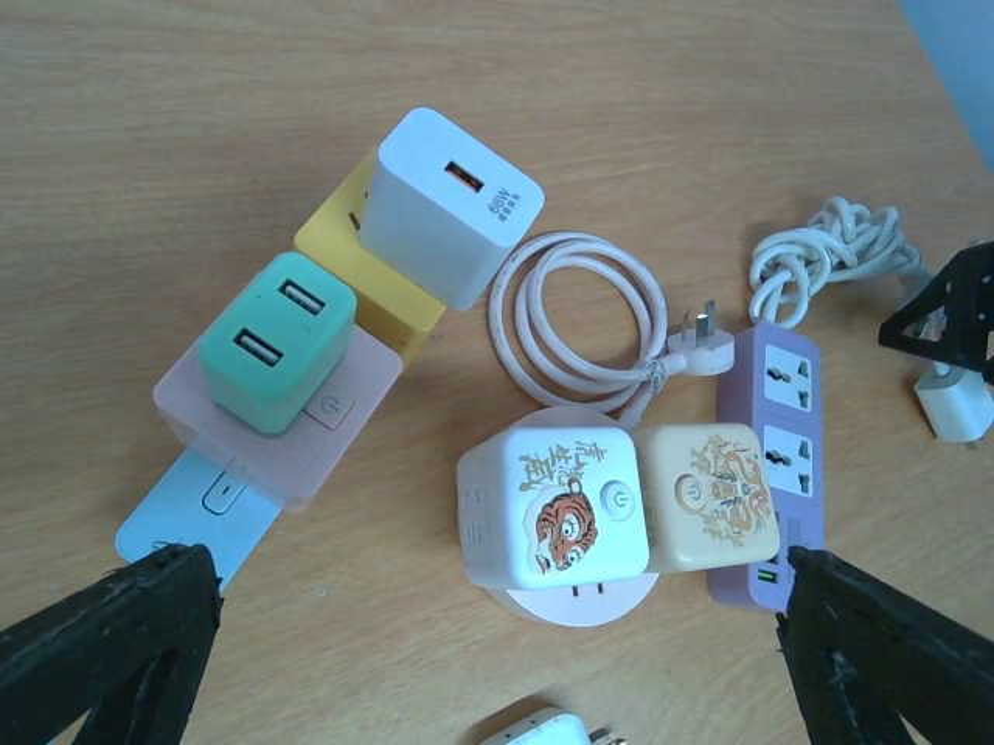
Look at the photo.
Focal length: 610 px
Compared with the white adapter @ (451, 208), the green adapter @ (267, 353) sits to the left in the photo.
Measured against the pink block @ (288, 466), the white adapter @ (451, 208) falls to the right in the image.
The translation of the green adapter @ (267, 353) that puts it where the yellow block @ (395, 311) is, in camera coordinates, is 2.3 cm to the right, 1.7 cm up and 6.3 cm forward.
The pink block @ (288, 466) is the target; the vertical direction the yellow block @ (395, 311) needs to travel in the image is down.
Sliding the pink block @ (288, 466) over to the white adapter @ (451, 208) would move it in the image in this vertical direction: up.
